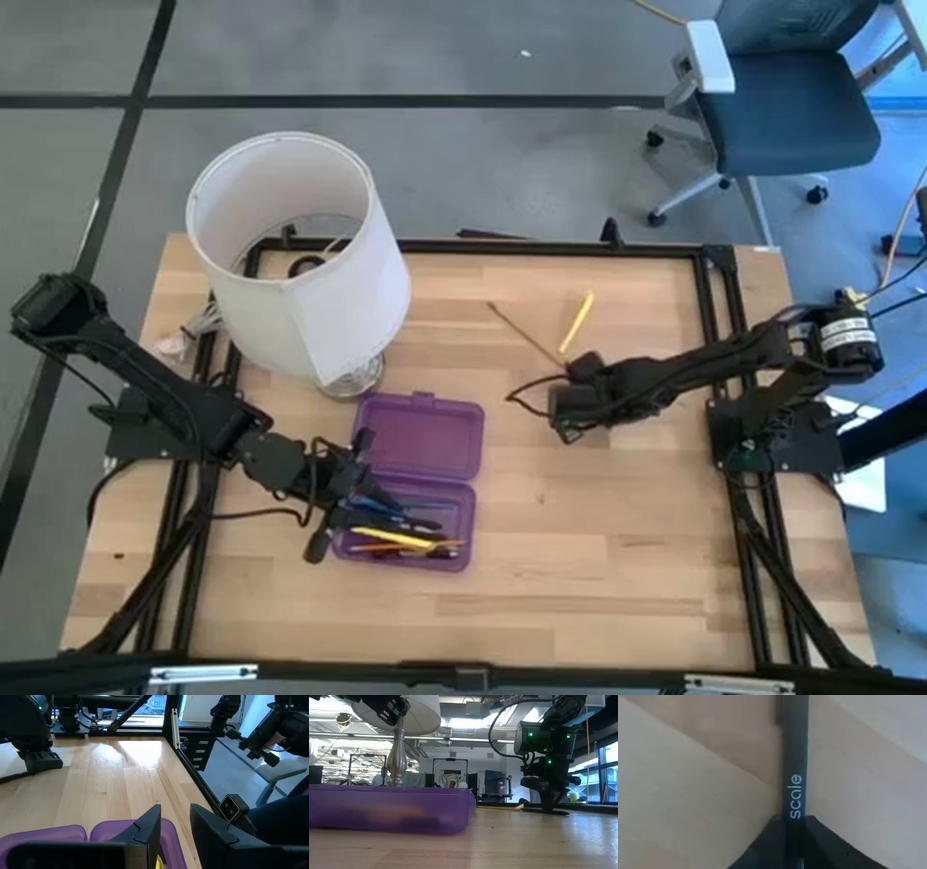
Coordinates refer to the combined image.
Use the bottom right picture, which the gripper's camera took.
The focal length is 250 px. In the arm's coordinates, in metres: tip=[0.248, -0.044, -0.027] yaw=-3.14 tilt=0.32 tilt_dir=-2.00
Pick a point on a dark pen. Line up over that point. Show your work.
Dark pen: pixel (793, 743)
Going straight down, the gripper lands at: (791, 831)
Offset right in the picture ≈ -0.003 m
Offset up in the picture ≈ 0.036 m
Picture right, in the arm's axes = (cos(yaw), sin(yaw)) = (cos(-3.14), sin(-3.14)) = (-1.000, -0.002)
Picture up, in the arm's axes = (-sin(yaw), cos(yaw)) = (0.002, -1.000)
Move = offset right × picture right + offset up × picture up = -0.003 × (-1.000, -0.002) + 0.036 × (0.002, -1.000) = (0.003, -0.036) m
Target = tip + move = (0.248, -0.044) + (0.003, -0.036) = (0.251, -0.080) m
Distance to move = √(0.003² + (-0.036)²) = 0.036 m
Lined up before moving (within 0.02 m)? 0.036 ≥ 0.02, so no
